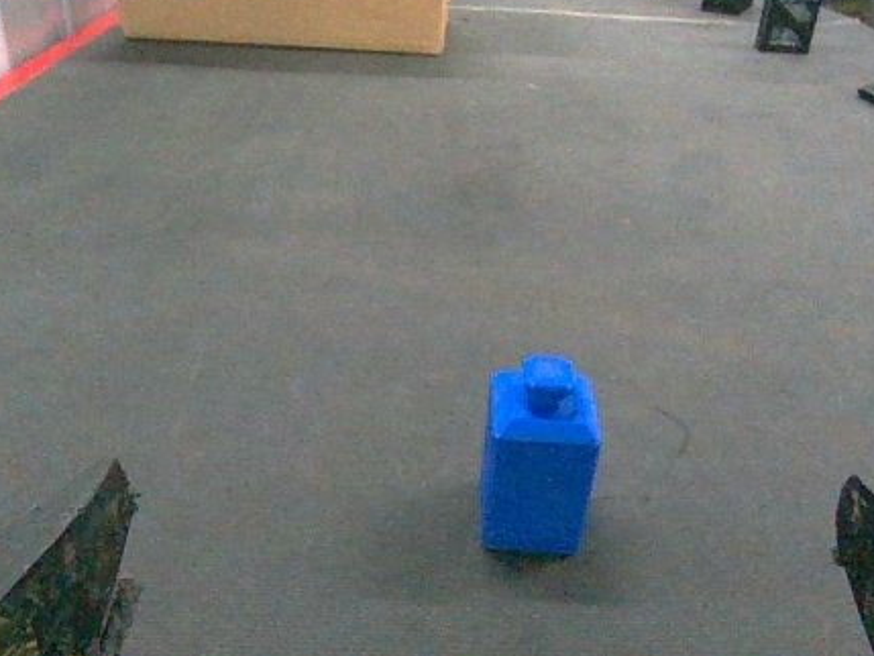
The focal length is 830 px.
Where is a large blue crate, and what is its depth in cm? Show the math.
Location: (544, 422)
Edges: (486, 450), (597, 460)
Apparent span = sqrt((597 - 486)^2 + (460 - 450)^2) = 111 px
True span: about 4.7 cm
Depth = focal length * true span / apparent span = 830 * 4.7 / 111 = 35.1 cm
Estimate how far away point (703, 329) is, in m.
0.55
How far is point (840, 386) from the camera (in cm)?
49.8
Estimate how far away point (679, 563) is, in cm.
37.4
